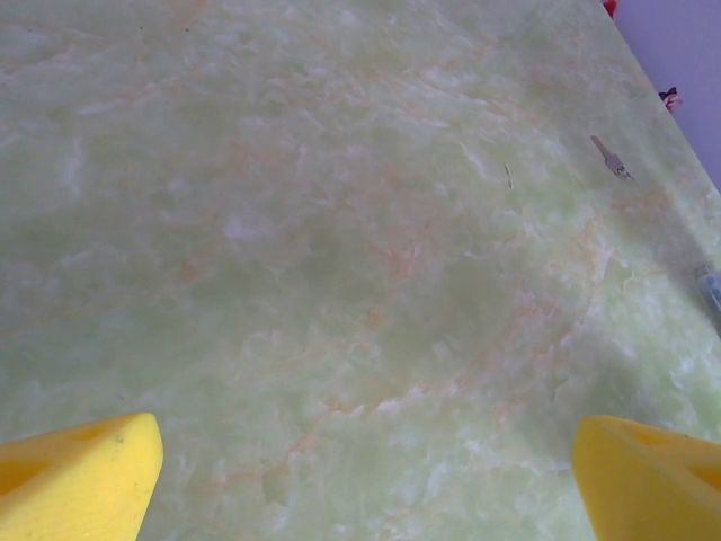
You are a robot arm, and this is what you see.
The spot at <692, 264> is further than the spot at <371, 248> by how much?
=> 164 mm
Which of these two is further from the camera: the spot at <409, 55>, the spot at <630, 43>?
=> the spot at <630, 43>
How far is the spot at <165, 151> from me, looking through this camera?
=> 287 mm
